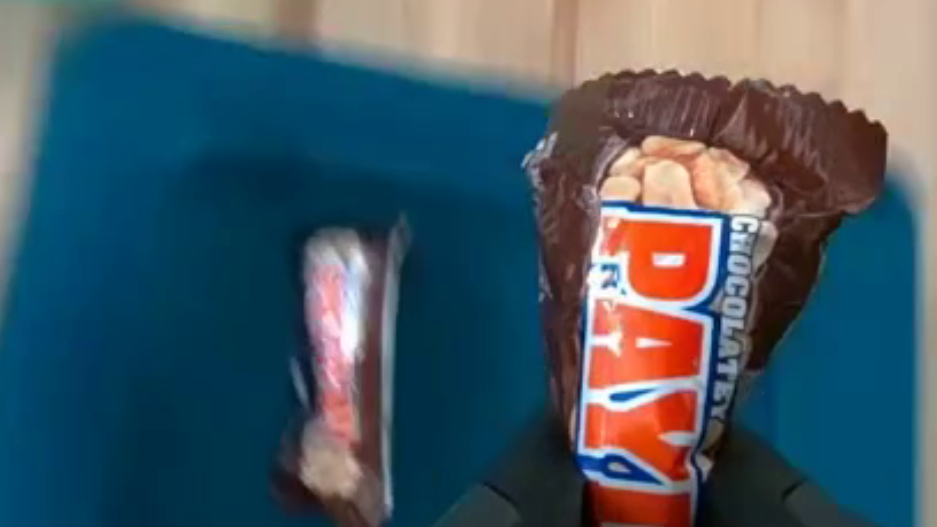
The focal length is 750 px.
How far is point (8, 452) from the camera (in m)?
0.183
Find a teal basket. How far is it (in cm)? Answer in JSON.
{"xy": [155, 341], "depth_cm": 24.2}
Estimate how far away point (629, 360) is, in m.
0.075
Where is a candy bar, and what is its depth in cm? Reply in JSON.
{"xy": [694, 293], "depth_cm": 7.4}
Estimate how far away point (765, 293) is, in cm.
7.8
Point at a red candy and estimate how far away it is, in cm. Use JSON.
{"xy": [341, 371], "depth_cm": 22.3}
